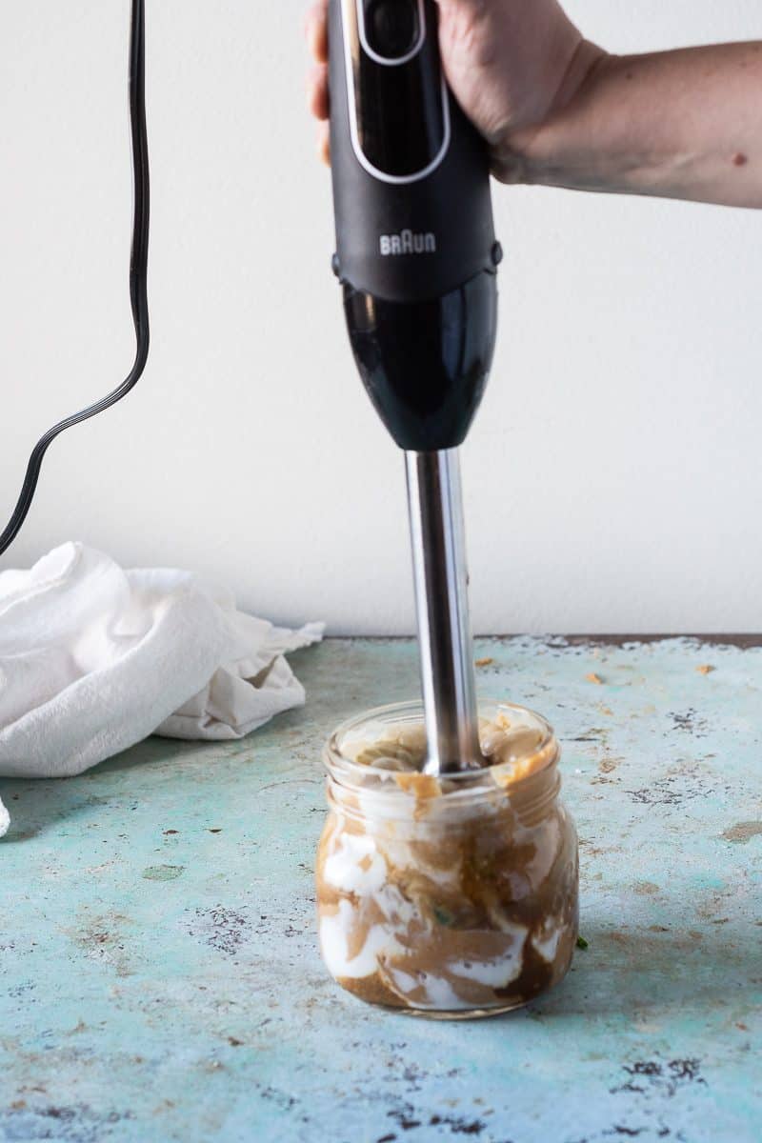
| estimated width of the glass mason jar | 9.4cm. |
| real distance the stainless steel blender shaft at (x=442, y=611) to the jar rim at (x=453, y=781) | 6.1cm. |
